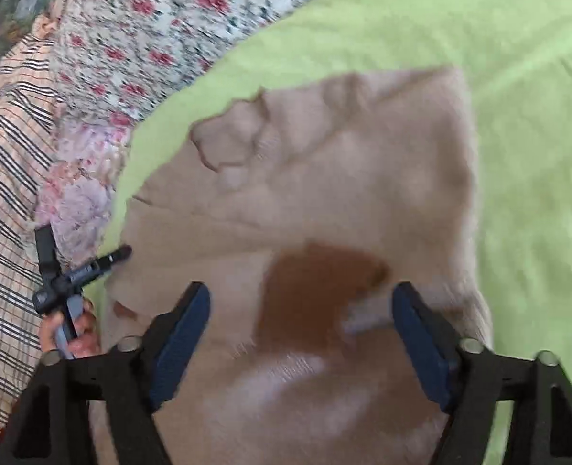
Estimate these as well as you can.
Estimate depth: point (516, 71).
A) 0.135 meters
B) 0.043 meters
C) 0.077 meters

A) 0.135 meters

Along the viewing direction, how far away is point (507, 27)?
A) 0.476 meters
B) 0.140 meters
C) 0.258 meters

B) 0.140 meters

I need to know: is point (270, 398) nearer the camera than point (335, 115) is?
A) No
B) Yes

B) Yes

Checking: how far is point (182, 200) from my camera right now?
A) 0.251 meters
B) 0.356 meters
C) 0.177 meters

B) 0.356 meters

